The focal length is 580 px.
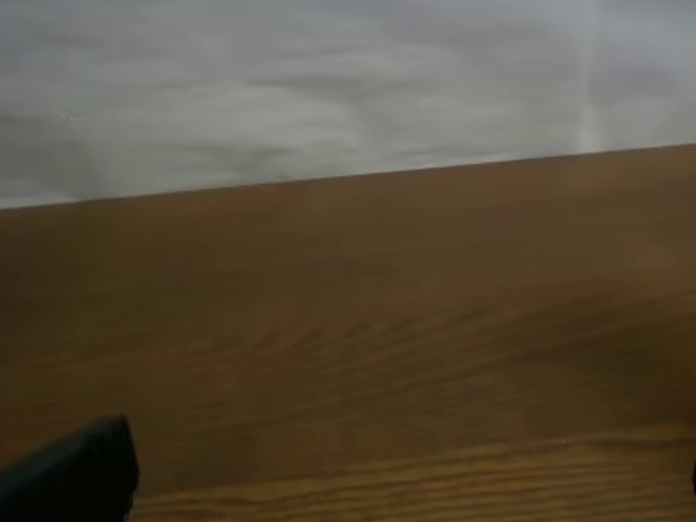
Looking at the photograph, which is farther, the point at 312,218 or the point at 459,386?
the point at 312,218

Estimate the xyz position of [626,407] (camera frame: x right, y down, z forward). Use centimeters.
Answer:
(15.7, 8.3, 31.5)

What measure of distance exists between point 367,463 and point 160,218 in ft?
1.235

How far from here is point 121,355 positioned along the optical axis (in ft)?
1.359

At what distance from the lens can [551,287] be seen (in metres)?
0.422

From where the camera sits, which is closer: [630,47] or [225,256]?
[225,256]

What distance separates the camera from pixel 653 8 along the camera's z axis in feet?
1.817

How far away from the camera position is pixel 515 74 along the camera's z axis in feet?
1.938

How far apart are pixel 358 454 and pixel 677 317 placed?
23.3 centimetres

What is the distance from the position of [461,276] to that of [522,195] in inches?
6.11

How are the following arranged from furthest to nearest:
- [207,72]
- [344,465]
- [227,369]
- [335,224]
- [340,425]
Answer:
1. [207,72]
2. [335,224]
3. [227,369]
4. [340,425]
5. [344,465]

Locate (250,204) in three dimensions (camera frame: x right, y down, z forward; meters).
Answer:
(-0.096, -0.058, 0.605)

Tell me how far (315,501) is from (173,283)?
24.9 cm

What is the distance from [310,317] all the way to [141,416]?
125 millimetres

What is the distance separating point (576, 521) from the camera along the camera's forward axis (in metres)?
0.264

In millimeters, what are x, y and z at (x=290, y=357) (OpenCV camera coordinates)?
(-36, 63, 390)

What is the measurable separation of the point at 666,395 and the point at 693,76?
43.0 centimetres

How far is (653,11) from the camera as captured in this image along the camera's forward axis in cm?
55.6

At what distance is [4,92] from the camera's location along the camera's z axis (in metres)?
0.580

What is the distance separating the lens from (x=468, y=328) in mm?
393

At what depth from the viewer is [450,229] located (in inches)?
20.21

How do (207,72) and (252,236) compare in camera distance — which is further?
(207,72)

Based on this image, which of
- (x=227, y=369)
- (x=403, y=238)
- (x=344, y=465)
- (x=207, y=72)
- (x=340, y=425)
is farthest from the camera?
(x=207, y=72)
